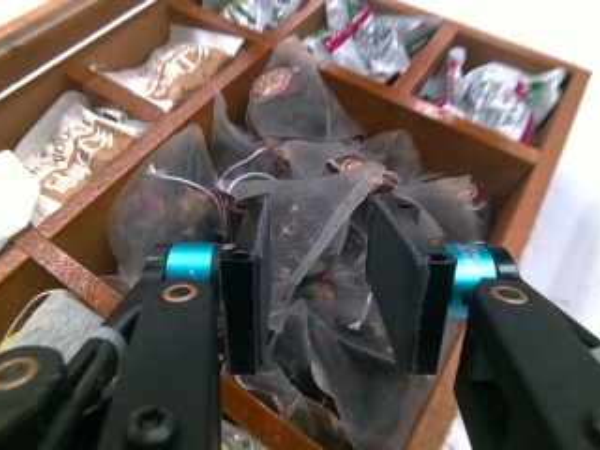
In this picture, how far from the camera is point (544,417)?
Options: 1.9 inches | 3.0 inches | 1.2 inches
1.9 inches
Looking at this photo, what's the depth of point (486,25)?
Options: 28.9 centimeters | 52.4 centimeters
28.9 centimeters
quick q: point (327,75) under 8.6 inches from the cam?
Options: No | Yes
Yes
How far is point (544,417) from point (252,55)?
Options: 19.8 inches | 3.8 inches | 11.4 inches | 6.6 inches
6.6 inches
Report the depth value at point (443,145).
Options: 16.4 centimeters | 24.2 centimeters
16.4 centimeters
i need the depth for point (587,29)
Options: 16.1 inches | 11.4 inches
11.4 inches
